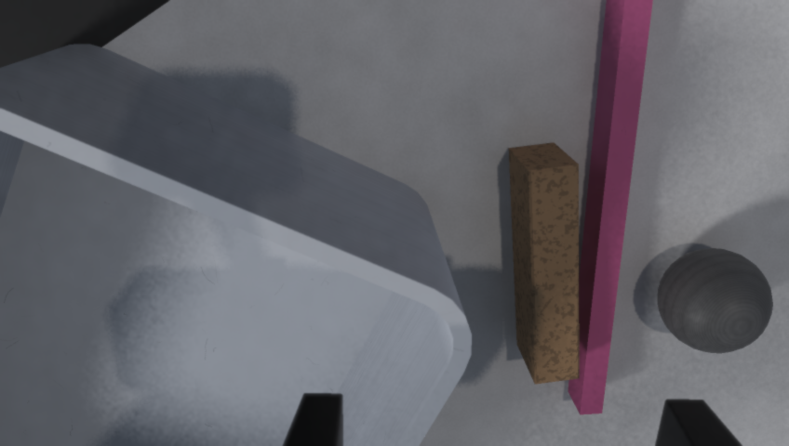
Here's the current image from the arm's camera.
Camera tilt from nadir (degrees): 22
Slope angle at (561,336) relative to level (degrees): 0
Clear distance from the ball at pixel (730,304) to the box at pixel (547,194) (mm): 35
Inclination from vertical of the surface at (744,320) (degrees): 81
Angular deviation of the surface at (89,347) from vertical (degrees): 90
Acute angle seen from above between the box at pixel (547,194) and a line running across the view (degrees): 84
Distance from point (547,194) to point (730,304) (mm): 78
